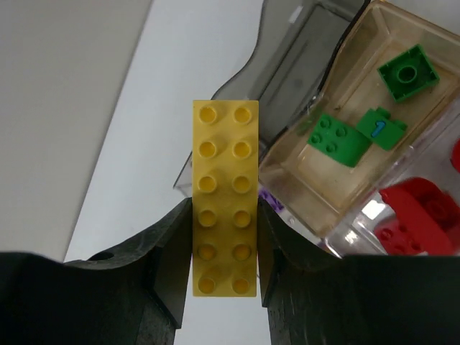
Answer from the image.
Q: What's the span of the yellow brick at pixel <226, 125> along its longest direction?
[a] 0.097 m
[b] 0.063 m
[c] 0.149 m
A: a
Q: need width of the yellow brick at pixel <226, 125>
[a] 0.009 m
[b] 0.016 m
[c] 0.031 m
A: c
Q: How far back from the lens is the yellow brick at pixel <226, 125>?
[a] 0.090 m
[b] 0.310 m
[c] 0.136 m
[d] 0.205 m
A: c
